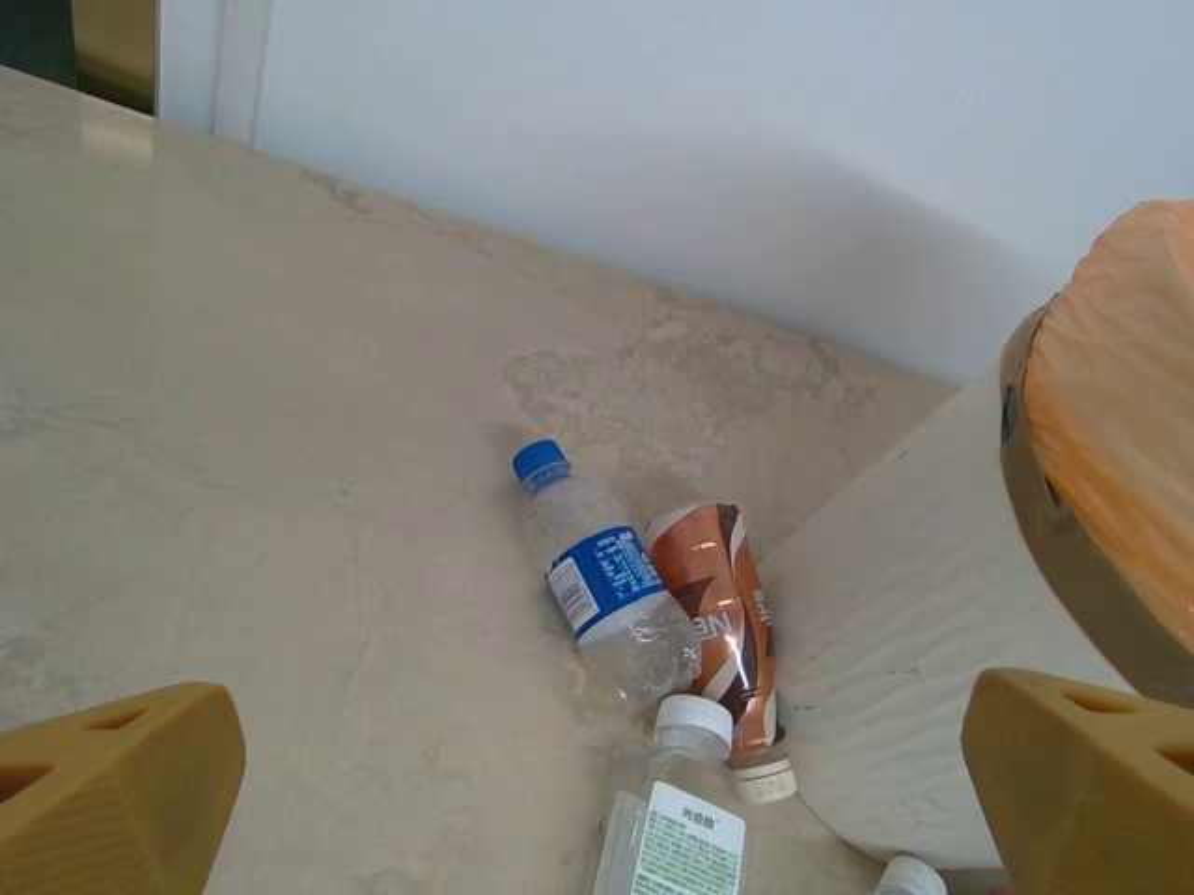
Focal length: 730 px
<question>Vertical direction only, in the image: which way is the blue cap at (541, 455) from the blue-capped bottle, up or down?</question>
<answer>up</answer>
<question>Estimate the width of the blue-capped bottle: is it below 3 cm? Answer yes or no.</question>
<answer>no</answer>
